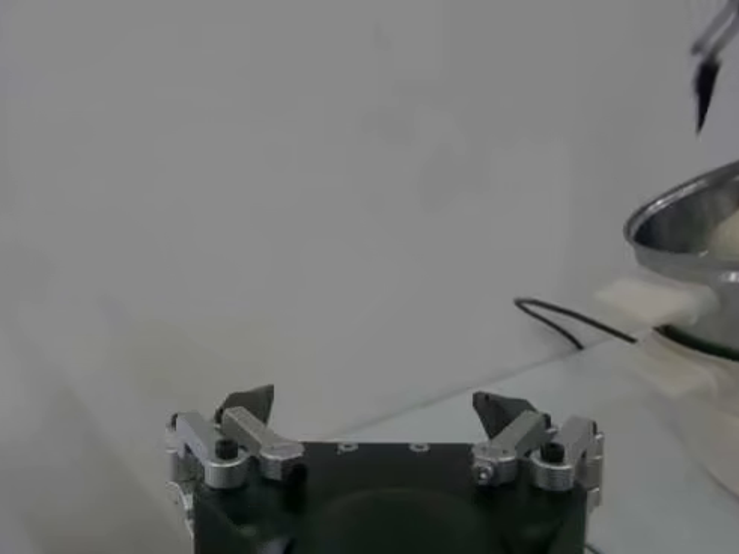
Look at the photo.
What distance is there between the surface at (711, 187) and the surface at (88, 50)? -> Around 27.9 in
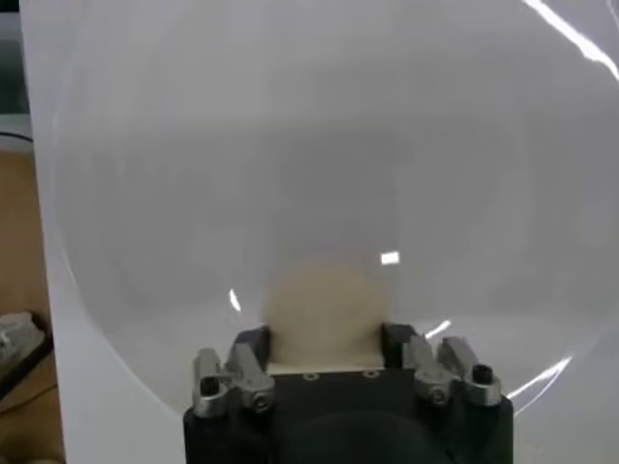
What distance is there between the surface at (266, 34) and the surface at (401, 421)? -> Around 7.9 in
